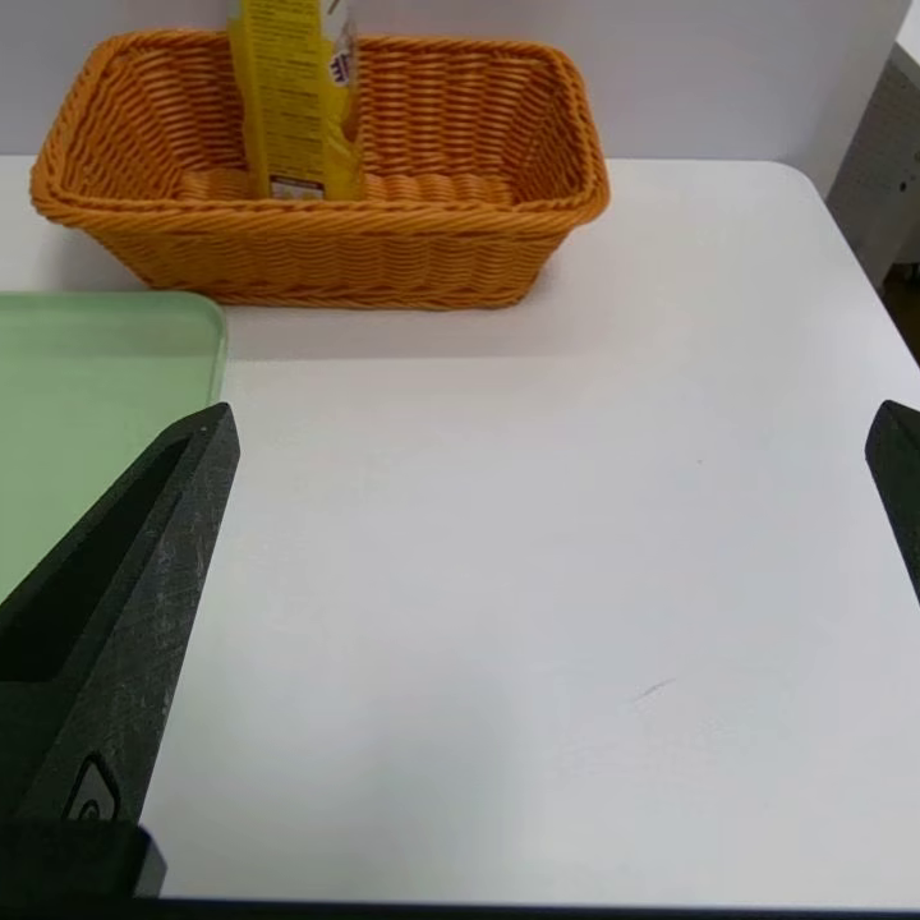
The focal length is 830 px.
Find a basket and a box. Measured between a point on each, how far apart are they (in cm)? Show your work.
Basket: at (345, 242), depth: about 42.6 cm
Box: at (293, 102), depth: about 42.2 cm
Difference in the image plane: about 7.5 cm
Depth difference = 42.6 - 42.2 = 0.4 cm
Straight-line distance = sqrt(difference in the image plane^2 + depth difference^2) = sqrt(7.5^2 + 0.4^2) = 7.5 cm
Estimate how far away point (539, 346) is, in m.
0.48
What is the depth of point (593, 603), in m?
0.37
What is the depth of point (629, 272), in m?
0.53
